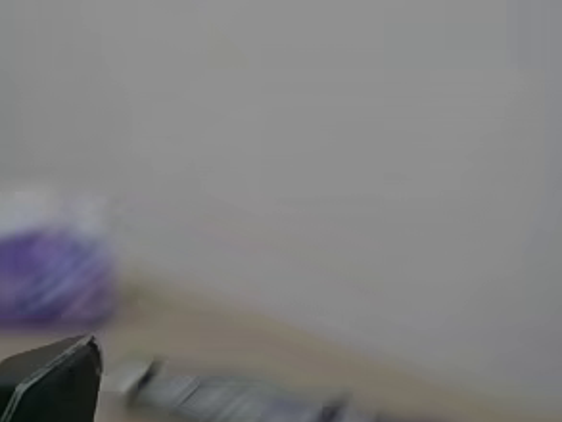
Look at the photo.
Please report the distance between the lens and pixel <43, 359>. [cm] Its depth is about 8.7cm.
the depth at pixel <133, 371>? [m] The camera is 0.456m from pixel <133, 371>.
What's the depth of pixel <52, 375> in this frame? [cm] Maybe 8.1cm.
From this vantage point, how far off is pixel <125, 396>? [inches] About 17.7in.
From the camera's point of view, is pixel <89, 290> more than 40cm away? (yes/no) yes
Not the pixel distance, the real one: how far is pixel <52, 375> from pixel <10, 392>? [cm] 0.9cm or so.
